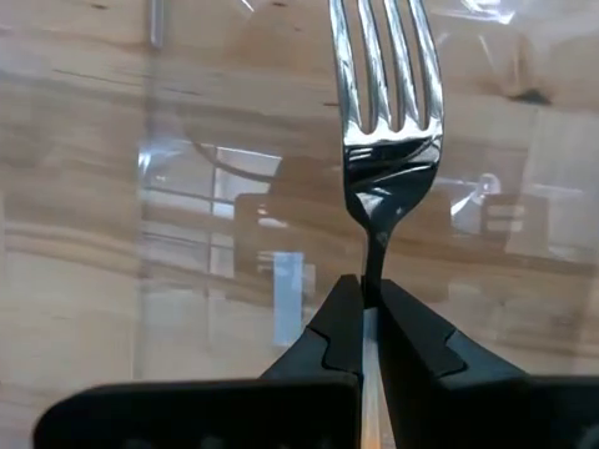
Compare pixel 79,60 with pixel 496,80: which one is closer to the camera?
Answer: Should be pixel 496,80.
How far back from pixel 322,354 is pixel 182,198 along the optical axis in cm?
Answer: Roughly 7.4cm.
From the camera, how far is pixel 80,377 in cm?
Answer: The camera is 15.8cm from pixel 80,377.
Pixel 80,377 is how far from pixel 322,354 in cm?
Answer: Close to 13.1cm.
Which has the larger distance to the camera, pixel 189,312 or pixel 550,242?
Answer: Pixel 189,312 is the farther one.
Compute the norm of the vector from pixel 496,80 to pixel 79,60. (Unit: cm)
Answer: About 13.1cm.
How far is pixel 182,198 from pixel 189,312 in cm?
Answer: 4.0cm
